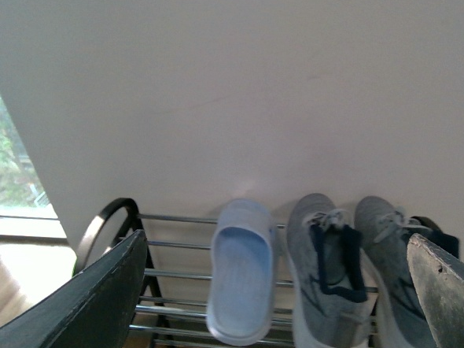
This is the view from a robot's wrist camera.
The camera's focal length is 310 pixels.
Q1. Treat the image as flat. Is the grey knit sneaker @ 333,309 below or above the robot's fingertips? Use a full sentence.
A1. In the image, the grey knit sneaker @ 333,309 is below the robot's fingertips.

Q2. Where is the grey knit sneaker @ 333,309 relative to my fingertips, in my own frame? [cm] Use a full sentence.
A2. In gripper coordinates, the offset from the fingertips to the grey knit sneaker @ 333,309 is 7.8 centimetres right, 22.5 centimetres down and 13.9 centimetres forward.

